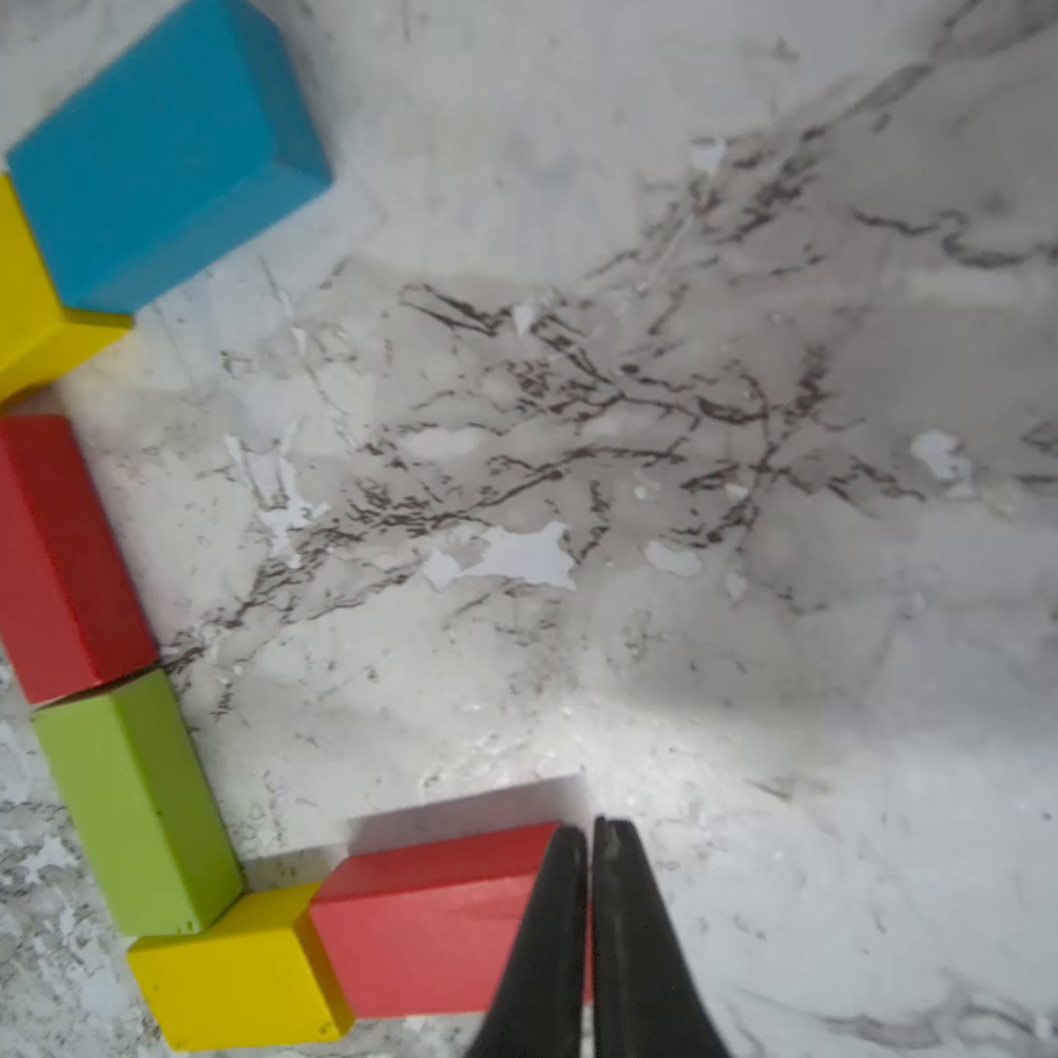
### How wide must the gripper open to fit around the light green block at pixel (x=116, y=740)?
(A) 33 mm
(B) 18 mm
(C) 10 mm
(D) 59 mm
A

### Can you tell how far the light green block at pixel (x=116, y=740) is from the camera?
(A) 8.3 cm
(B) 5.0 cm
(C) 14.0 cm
C

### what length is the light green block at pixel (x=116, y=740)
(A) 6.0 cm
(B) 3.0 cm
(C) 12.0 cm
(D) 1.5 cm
A

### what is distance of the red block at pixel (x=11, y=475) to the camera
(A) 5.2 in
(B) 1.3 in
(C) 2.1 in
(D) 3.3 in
A

